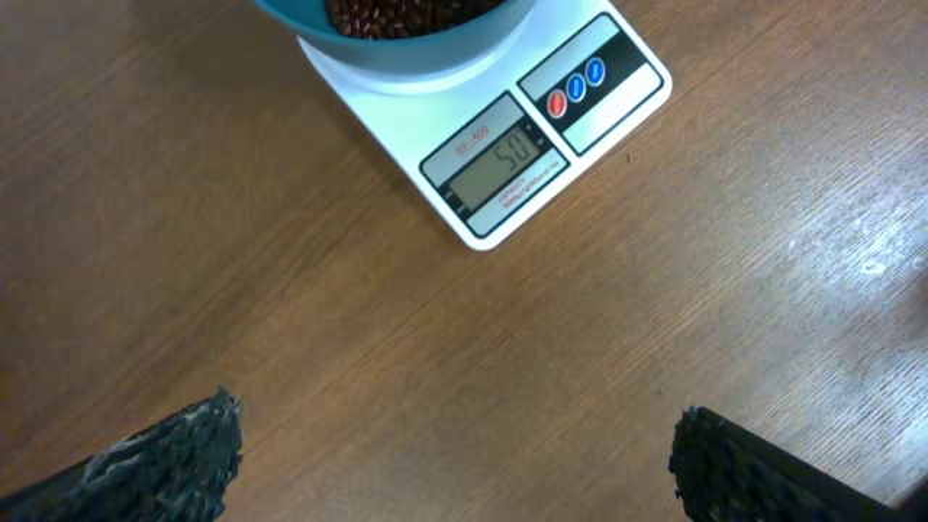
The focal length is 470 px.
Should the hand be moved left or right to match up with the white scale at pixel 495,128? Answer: Right.
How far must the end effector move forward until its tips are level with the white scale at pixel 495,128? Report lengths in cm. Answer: 20.1 cm.
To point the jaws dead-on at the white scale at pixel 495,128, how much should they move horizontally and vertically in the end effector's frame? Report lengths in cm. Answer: Right 1.7 cm, then up 2.3 cm.
